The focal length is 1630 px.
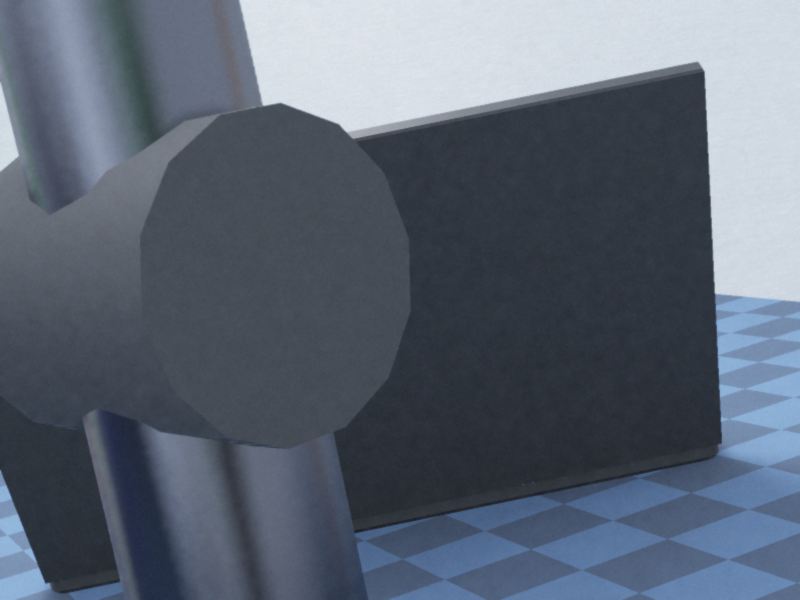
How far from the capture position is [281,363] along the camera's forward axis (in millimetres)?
353

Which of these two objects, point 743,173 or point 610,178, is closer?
point 610,178

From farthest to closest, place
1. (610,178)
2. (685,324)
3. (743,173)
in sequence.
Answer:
(743,173) → (685,324) → (610,178)

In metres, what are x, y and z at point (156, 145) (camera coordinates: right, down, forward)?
(-0.052, -0.033, 0.348)

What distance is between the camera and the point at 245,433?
34.6cm

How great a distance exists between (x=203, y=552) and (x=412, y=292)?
0.304 meters

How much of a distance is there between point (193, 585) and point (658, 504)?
1.160ft

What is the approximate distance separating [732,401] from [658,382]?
0.135 meters

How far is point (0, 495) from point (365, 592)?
59.6 centimetres

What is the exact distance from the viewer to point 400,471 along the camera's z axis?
712 millimetres

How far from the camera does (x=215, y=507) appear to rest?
0.363 m

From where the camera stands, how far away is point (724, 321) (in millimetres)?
1021

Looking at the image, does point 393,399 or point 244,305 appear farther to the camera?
point 393,399

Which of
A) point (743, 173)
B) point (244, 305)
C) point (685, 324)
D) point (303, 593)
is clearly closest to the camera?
point (244, 305)

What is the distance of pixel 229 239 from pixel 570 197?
12.52 inches

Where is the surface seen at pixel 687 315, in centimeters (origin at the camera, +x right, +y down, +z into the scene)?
(12.1, 0.7, 68.5)

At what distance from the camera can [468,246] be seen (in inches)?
25.59

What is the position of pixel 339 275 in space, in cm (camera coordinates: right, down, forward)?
(-1.4, -0.5, 36.4)

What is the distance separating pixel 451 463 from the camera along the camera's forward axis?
28.10 inches

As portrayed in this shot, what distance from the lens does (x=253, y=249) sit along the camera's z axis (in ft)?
1.142

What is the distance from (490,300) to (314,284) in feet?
1.025

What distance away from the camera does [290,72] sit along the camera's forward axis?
10.060 ft

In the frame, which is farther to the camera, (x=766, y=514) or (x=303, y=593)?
(x=766, y=514)
